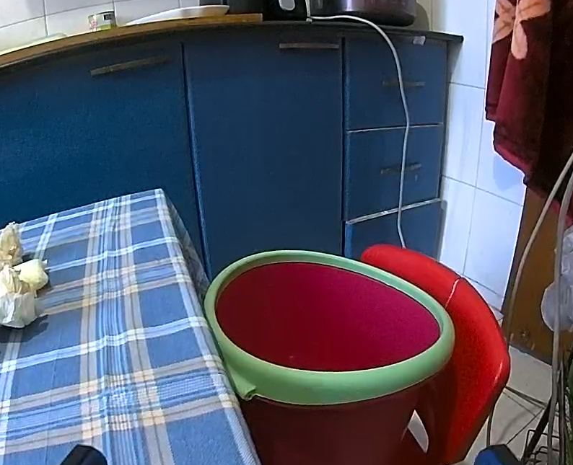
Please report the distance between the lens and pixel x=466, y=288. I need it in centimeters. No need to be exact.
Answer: 46 cm
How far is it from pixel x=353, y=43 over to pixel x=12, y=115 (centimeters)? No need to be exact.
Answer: 74 cm
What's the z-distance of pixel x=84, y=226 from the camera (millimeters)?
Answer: 509 mm
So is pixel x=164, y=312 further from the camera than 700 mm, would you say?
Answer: No
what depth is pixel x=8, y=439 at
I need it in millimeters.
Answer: 211 mm
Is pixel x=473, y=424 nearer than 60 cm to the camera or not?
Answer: Yes
